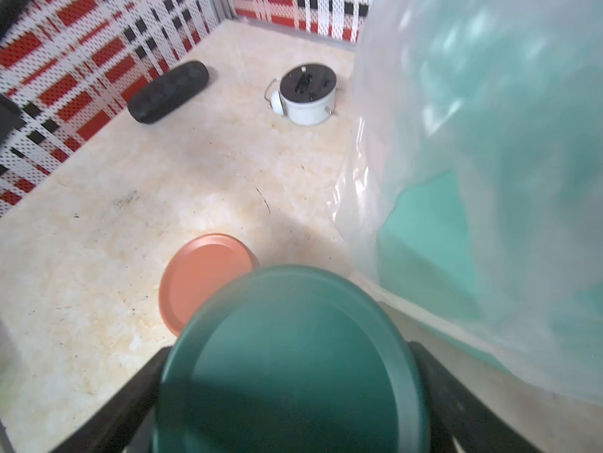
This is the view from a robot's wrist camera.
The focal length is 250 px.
Input: How far away does the black oblong case at (167,91) sit from the point where this was shot?
A. 45.3 centimeters
B. 25.1 centimeters
Output: A
Input: For the spot at (228,101) and the spot at (379,360), whose distance to the camera is larger?
A. the spot at (379,360)
B. the spot at (228,101)
Output: B
Input: Is the gap between the camera and the spot at (93,264) smaller than 49 centimeters?
A. Yes
B. No
Output: A
Input: depth check: the spot at (77,159) vs the spot at (188,433), which is farther
A. the spot at (77,159)
B. the spot at (188,433)
Output: A
Input: does the spot at (121,51) sit further than 100 centimeters away from the lens
A. No
B. Yes
Output: A
